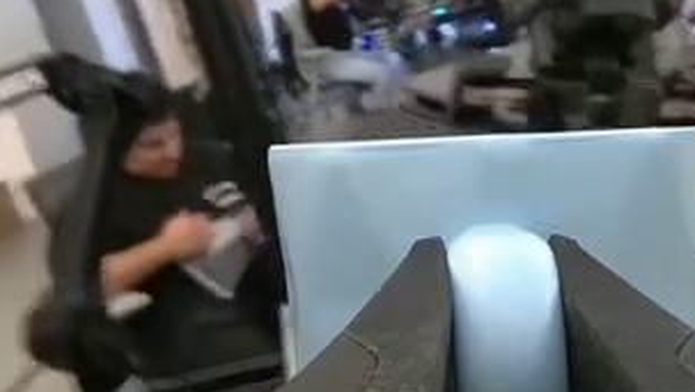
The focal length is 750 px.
Tell me the distance from the viewpoint to the surface at x=285, y=8. I need it in centimeters. Format: JSON

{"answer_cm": 539.7}

What depth would a depth sensor at the camera report for the surface at x=583, y=154, in centimeters? Format: JSON

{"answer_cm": 11.4}

What's the camera's distance to the surface at x=260, y=363, in centimeters? Format: JSON

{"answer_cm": 86.3}

Could you estimate how far the surface at x=618, y=113 is from the camera, in centimeters? Format: JSON

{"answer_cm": 46.9}

depth from camera for the surface at x=60, y=363
I need it in centimeters. Format: JSON

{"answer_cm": 80.2}

Compute the depth of the surface at x=198, y=294 in camera coordinates. I need it in centimeters. Format: JSON

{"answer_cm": 178.5}

How far is the surface at x=583, y=154 from the surface at x=198, y=294, in centimeters? Format: JSON

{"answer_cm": 172.8}

Depth estimate for the surface at x=134, y=257, please. I need it in centimeters. Format: JSON

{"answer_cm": 182.5}

